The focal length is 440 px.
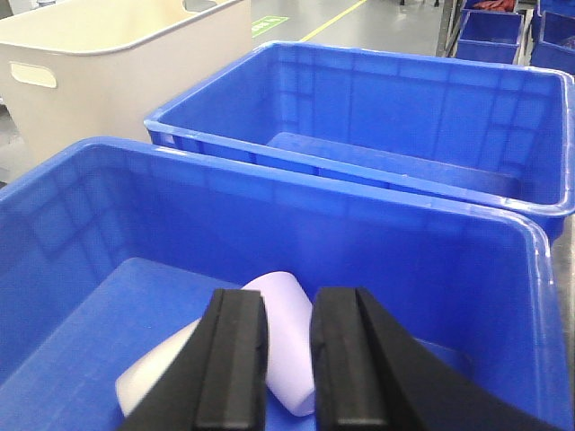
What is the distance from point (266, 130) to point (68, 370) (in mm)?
444

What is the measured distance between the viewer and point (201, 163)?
1.339 ft

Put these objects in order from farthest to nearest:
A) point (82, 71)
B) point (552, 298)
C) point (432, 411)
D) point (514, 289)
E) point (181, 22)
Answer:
point (181, 22)
point (82, 71)
point (514, 289)
point (552, 298)
point (432, 411)

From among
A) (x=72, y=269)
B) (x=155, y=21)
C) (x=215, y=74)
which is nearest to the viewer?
(x=72, y=269)

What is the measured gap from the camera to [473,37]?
288.4 cm

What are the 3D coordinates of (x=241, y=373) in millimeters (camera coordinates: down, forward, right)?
(32, 81, -8)

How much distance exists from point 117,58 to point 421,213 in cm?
35.9

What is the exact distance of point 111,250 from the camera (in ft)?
1.645

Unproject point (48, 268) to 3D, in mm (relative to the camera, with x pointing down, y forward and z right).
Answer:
(64, 429, -226)

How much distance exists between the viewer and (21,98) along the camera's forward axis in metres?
0.567

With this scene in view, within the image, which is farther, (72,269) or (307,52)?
(307,52)

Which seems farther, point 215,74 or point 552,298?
point 215,74

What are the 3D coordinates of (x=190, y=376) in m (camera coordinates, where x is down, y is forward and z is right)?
(0.031, 0.080, -0.017)

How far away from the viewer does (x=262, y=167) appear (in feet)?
1.295

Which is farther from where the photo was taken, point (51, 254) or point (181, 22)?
point (181, 22)

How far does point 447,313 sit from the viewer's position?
394mm

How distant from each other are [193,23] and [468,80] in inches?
14.46

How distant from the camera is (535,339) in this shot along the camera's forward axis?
0.801ft

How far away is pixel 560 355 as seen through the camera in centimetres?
23.5

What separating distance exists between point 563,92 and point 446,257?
0.943 ft

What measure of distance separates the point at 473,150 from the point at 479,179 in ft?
0.138

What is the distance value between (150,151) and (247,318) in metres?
0.358

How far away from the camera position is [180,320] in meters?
0.457
